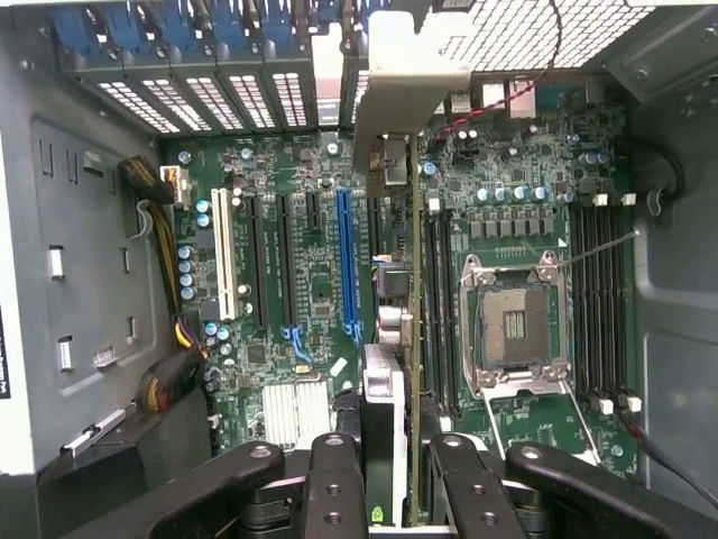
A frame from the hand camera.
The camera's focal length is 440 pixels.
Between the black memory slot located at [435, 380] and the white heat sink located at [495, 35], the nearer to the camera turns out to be the white heat sink.
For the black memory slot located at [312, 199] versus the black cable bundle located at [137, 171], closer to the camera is the black cable bundle.
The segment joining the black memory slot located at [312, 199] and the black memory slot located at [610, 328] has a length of 23 centimetres.
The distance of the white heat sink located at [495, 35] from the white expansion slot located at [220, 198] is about 19 centimetres.
